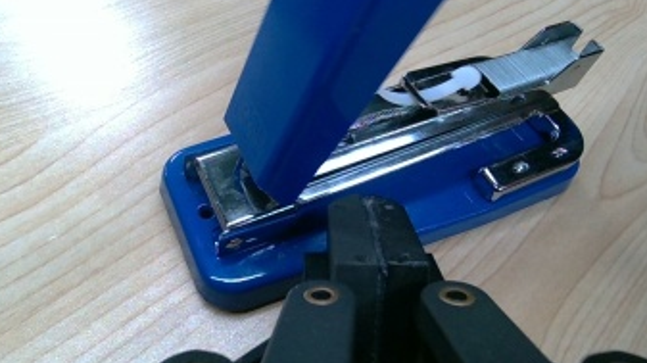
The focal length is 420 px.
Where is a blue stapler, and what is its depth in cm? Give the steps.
Pixel: (457, 143)
Opposite edges: (162, 189), (578, 35)
Size in pixels = sqrt((578 - 162)^2 + (189 - 35)^2) = 444 px
Real size: about 13.3 cm
Distance from the camera = focal length * real size / size in pixels = 420 * 13.3 / 444 = 12.6 cm
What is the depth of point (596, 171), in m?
0.15
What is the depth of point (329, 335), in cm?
4.6
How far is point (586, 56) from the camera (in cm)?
12.5
